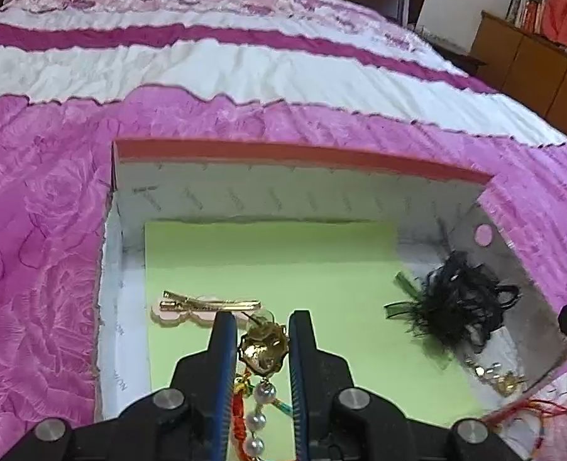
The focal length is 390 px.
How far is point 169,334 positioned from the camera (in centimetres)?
20.6

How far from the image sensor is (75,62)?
1.685 ft

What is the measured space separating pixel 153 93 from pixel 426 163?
0.307 meters

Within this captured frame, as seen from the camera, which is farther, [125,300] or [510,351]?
[510,351]

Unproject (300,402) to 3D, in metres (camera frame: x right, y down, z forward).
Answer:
(0.004, 0.039, 0.081)

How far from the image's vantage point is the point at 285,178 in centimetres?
23.7

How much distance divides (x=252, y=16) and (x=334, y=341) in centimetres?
98.1

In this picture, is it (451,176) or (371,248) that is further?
(371,248)

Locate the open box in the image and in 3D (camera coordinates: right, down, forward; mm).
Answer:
(298, 157), at (9, -43, 226)

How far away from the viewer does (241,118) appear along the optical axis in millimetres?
422

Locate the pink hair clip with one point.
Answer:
[203,308]

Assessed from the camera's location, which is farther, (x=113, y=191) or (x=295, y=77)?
(x=295, y=77)

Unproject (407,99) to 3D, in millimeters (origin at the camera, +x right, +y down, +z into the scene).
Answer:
(230, -241, 660)

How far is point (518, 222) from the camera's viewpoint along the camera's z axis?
389mm

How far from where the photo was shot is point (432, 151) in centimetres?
48.1

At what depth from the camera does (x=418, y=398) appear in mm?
209

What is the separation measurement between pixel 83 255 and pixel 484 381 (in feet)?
0.925

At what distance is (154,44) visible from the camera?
62.8cm

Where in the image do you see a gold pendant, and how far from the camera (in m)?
(263,352), 0.121 m

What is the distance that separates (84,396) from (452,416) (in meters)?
0.210

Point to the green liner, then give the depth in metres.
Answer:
(266, 258), 0.261 metres
